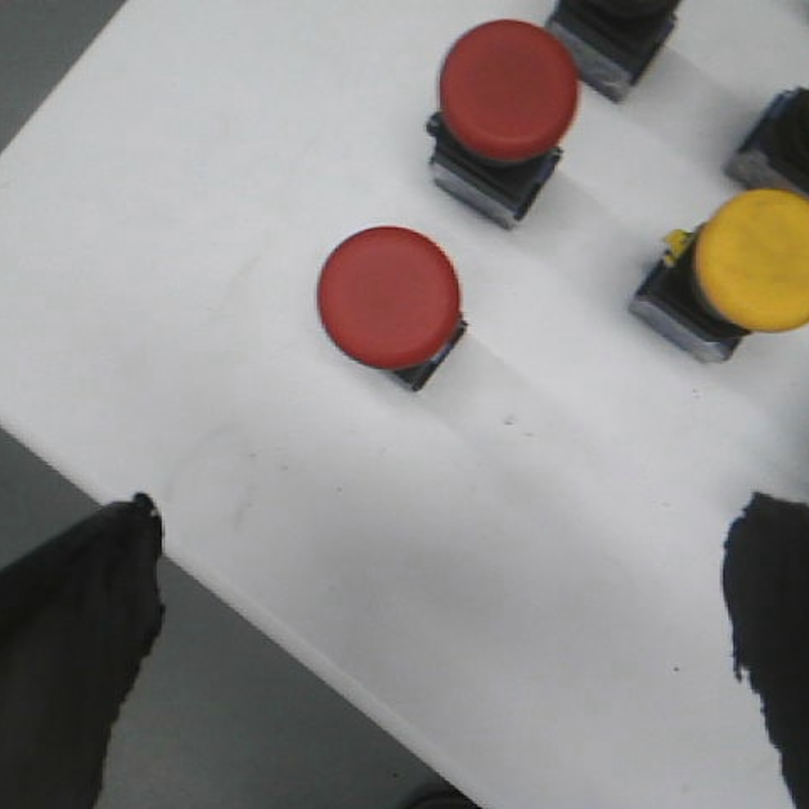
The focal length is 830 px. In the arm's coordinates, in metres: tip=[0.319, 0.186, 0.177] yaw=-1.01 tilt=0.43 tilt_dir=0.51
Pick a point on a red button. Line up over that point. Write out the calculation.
Red button: at (508, 83)
Spot straight below the gripper: (424, 501)
Error right in the picture: about 0.016 m
Error up in the picture: about 0.118 m
Picture right, in the arm's axes = (cos(yaw), sin(yaw)) = (cos(-1.01), sin(-1.01)) = (0.532, -0.847)
Picture up, in the arm's axes = (-sin(yaw), cos(yaw)) = (0.847, 0.532)
Move = error right * picture right + error up * picture up = 0.016 * (0.532, -0.847) + 0.118 * (0.847, 0.532) = (0.108, 0.049) m
New position = tip + move = (0.319, 0.186) + (0.108, 0.049) = (0.427, 0.235) m
Length of the move = sqrt(0.108^2 + 0.049^2) = 0.119 m
Lined up already (within 0.02 m)? 0.119 >= 0.02, so no
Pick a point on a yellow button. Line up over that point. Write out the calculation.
Yellow button: at (771, 253)
Spot straight below the gripper: (424, 501)
Error right in the picture: about 0.087 m
Error up in the picture: about 0.074 m
Picture right, in the arm's axes = (cos(yaw), sin(yaw)) = (cos(-1.01), sin(-1.01)) = (0.532, -0.847)
Picture up, in the arm's axes = (-sin(yaw), cos(yaw)) = (0.847, 0.532)
Move = error right * picture right + error up * picture up = 0.087 * (0.532, -0.847) + 0.074 * (0.847, 0.532) = (0.109, -0.034) m
New position = tip + move = (0.319, 0.186) + (0.109, -0.034) = (0.428, 0.152) m
Length of the move = sqrt(0.109^2 + (-0.034)^2) = 0.114 m
Lined up already (within 0.02 m)? 0.114 >= 0.02, so no
